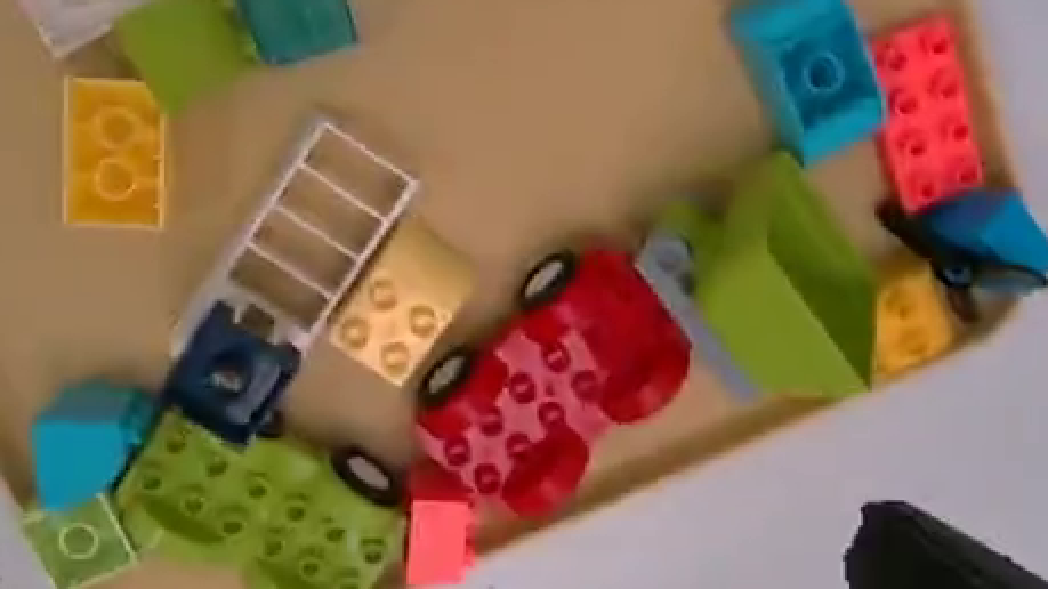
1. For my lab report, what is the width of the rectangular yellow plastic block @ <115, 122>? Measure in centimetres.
around 3.2 cm
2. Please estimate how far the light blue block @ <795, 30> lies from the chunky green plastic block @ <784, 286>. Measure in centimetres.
around 9.2 cm
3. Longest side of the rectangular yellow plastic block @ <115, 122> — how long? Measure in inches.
around 1.9 in
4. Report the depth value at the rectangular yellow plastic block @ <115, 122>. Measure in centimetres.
around 29.1 cm
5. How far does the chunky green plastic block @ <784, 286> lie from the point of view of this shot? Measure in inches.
around 10.7 in
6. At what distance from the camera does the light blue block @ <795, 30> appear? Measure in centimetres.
around 30.2 cm
